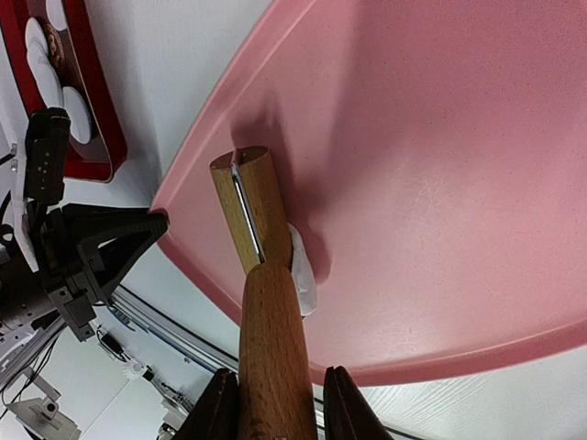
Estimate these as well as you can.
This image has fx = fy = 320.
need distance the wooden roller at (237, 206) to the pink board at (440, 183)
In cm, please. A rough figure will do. approx. 9 centimeters
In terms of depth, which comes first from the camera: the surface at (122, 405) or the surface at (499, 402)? the surface at (499, 402)
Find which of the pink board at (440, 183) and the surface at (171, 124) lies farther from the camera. the surface at (171, 124)
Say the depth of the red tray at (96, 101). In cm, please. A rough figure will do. approx. 18 centimeters
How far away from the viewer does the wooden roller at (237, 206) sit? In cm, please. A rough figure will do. approx. 14 centimeters
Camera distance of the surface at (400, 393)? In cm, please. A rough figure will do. approx. 24 centimeters
